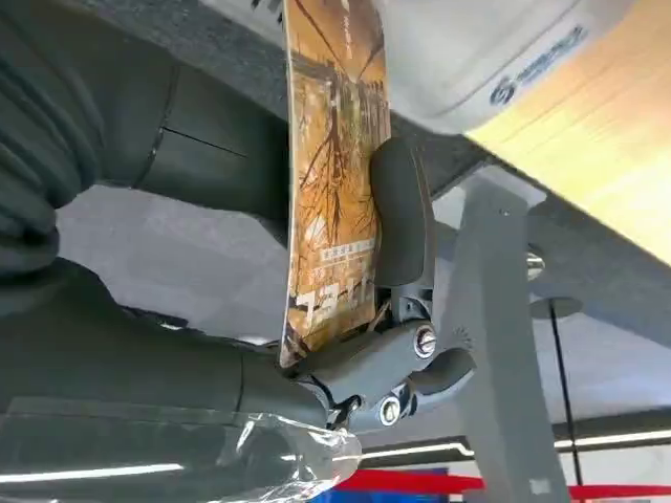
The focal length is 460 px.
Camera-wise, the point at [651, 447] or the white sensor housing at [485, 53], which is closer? white sensor housing at [485, 53]
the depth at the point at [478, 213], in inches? 54.3
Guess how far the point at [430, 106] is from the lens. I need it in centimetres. 16.1
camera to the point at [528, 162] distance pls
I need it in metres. 0.221
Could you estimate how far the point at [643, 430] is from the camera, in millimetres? 4793
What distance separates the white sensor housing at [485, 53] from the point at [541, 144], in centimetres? 8.6
